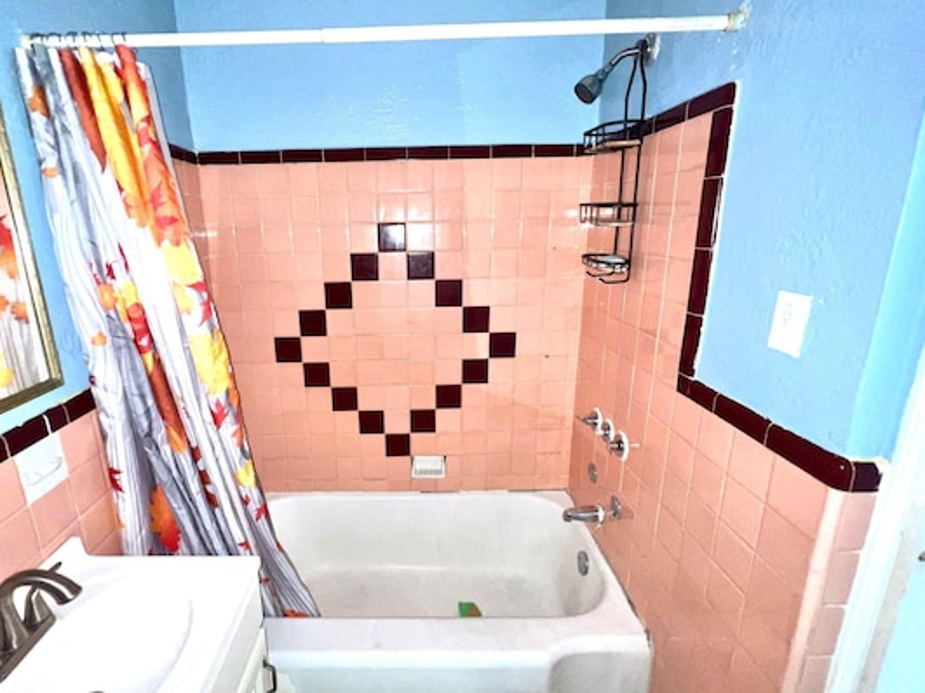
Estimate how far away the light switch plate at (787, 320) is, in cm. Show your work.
Edge pixels: (796, 292), (782, 353)
Real size ≈ 11.1 cm
Size in pixels = √((796 - 782)² + (353 - 292)²) = 63 px
Focal length ≈ 460 px
Depth = focal length × real size / size in pixels = 460 × 11.1 / 63 = 81.0 cm
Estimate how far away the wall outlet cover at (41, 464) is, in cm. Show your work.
Edge pixels: (58, 432), (28, 504)
Real size ≈ 15.9 cm
Size in pixels = √((58 - 28)² + (504 - 432)²) = 78 px
Depth = focal length × real size / size in pixels = 460 × 15.9 / 78 = 93.8 cm
